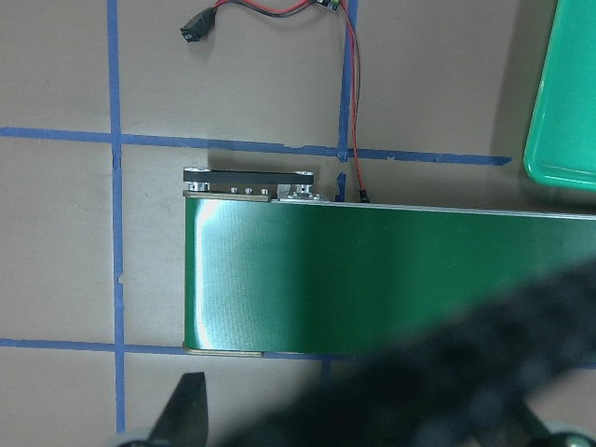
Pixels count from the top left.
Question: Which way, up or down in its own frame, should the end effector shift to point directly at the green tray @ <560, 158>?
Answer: Up

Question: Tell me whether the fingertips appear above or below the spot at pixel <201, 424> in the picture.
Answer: Above

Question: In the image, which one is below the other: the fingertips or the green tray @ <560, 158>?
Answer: The fingertips

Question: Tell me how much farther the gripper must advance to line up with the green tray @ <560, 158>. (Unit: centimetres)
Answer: 32.3 cm

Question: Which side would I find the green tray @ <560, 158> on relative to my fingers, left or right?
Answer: Right

